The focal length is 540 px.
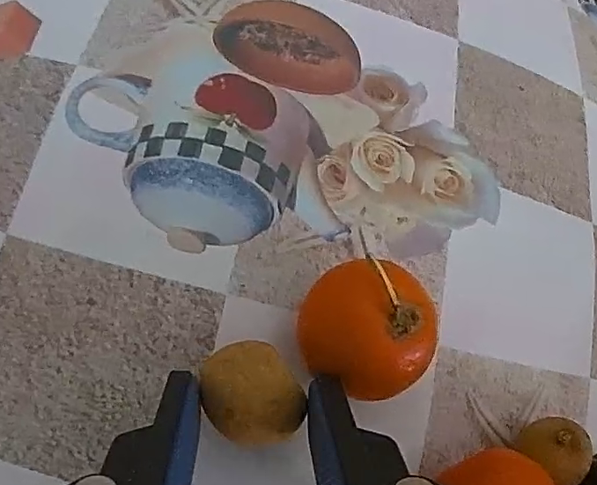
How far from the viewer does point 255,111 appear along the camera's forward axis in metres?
0.171

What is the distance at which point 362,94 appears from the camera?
184mm

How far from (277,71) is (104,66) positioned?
59mm

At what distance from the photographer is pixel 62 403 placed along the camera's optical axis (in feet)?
0.422

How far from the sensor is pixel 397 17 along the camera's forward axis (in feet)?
0.658

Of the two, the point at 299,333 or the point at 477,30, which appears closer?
the point at 299,333

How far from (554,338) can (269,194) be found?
4.33 inches

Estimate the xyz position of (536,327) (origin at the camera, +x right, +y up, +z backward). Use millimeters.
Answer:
(82, -29, -172)

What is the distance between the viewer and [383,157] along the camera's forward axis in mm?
177

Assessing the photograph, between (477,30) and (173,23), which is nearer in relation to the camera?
(173,23)

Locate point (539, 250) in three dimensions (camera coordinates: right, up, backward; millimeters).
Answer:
(87, -3, -182)

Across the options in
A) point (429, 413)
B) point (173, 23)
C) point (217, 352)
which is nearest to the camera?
point (217, 352)

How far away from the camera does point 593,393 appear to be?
170mm

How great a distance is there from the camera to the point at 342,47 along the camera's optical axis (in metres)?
0.189

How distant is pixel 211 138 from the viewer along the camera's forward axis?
0.164m

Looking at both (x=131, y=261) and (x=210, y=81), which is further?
(x=210, y=81)

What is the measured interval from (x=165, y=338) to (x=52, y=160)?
0.210ft

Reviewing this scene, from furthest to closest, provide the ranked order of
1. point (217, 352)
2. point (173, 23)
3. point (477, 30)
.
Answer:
point (477, 30) > point (173, 23) > point (217, 352)

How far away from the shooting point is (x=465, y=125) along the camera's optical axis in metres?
0.191

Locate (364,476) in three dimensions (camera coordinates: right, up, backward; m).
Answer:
(0.011, -0.038, -0.083)

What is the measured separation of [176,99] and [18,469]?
0.121 meters

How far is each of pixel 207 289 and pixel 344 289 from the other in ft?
0.134

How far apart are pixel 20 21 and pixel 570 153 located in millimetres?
217
